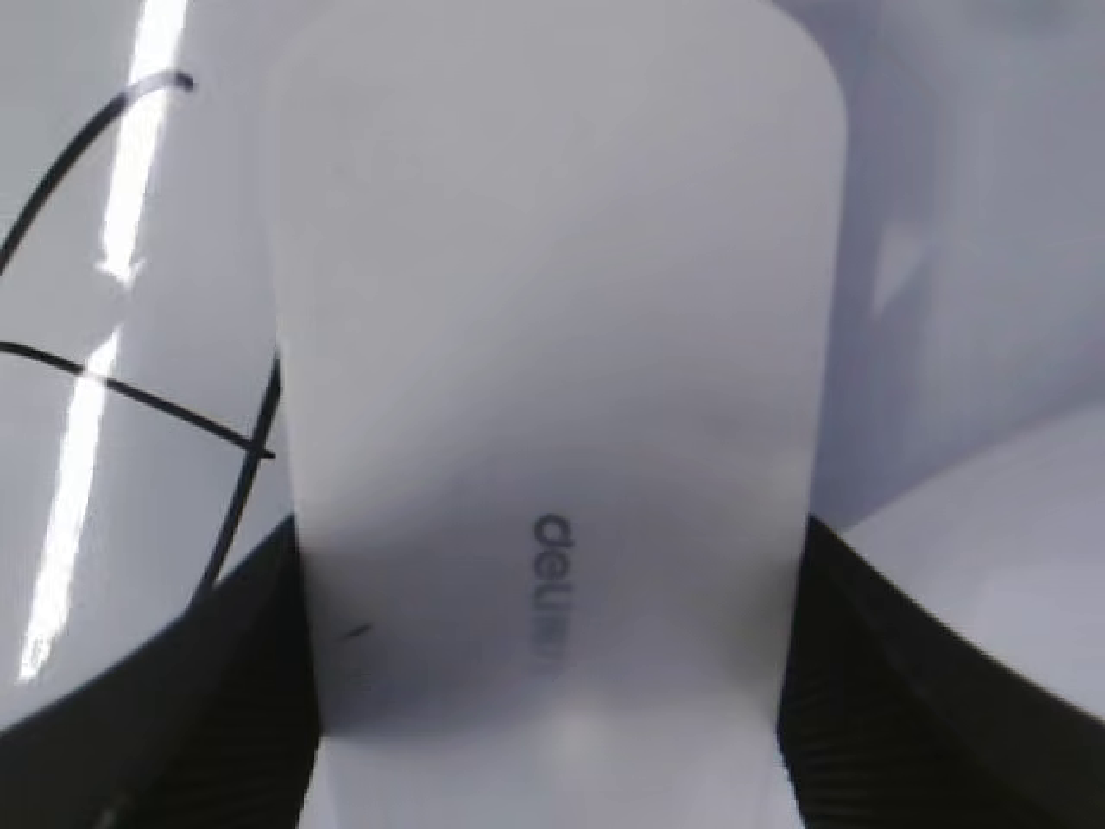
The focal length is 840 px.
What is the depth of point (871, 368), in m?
0.124
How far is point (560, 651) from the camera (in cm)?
10.6
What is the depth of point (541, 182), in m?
0.088
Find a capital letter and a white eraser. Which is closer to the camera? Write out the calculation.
Capital letter: pixel (156, 406), depth ≈ 14.9 cm
White eraser: pixel (544, 399), depth ≈ 9.4 cm
Comparison: 9.4 < 14.9
Closer to the camera: white eraser
